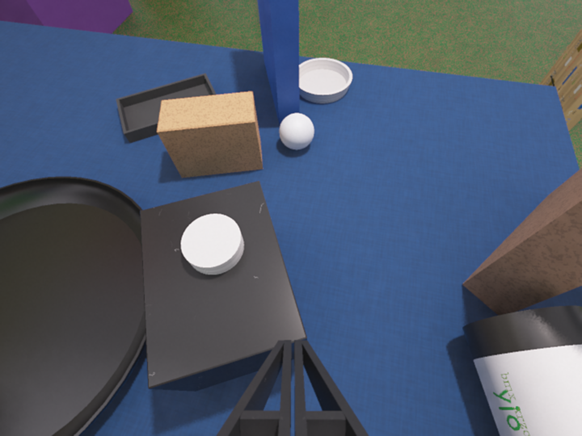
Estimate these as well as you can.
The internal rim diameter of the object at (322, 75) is 0.047 metres.
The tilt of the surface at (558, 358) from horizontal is 18 degrees.
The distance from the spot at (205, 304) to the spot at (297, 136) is 0.141 metres.
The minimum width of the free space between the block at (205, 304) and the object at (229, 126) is 0.054 metres.
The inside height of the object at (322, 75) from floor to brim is 0.008 metres.
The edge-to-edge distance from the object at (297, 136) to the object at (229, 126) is 0.016 metres.
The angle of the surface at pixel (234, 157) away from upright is 0 degrees.
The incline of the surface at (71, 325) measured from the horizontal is 0 degrees.
